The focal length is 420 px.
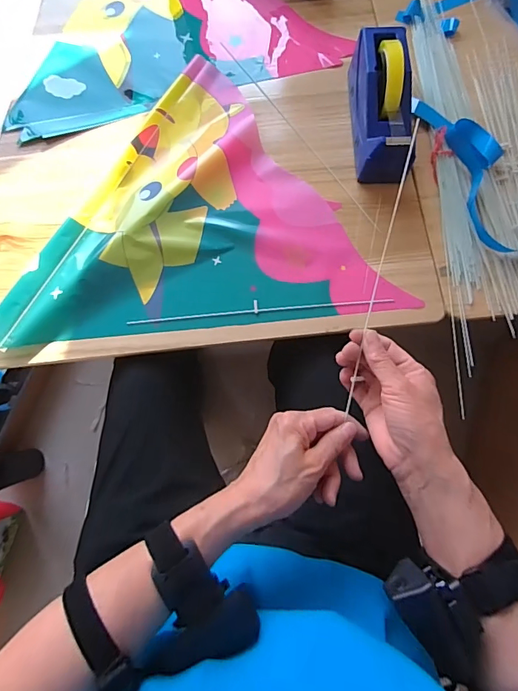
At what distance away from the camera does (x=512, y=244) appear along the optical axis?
22.27 inches

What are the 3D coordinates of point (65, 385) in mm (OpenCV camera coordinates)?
(-464, 76, 1061)

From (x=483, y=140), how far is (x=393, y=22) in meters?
0.272

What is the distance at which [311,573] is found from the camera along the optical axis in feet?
1.475

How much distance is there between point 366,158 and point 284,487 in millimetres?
417

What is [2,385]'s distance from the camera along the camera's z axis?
41.91 inches

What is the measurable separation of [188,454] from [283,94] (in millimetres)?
554

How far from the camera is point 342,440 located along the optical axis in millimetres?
406

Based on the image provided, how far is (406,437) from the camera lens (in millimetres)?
361

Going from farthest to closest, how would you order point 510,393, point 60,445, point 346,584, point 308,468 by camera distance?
point 60,445 > point 510,393 > point 346,584 > point 308,468

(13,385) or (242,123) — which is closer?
(242,123)

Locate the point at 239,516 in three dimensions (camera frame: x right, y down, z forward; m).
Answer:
(-0.015, 0.124, 0.365)

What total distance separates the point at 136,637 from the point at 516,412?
27.74 inches

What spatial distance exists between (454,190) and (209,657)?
0.587 meters

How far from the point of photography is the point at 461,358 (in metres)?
0.555

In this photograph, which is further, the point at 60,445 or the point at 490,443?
the point at 60,445

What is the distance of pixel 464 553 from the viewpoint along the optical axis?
1.137 feet

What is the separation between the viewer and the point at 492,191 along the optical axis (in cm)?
57.8

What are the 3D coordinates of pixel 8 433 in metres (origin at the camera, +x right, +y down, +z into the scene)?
(-0.568, 0.178, 1.029)

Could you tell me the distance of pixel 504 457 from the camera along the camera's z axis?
78.6 centimetres

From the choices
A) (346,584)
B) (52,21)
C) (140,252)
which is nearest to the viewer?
(346,584)

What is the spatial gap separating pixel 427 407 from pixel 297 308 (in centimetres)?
25.3
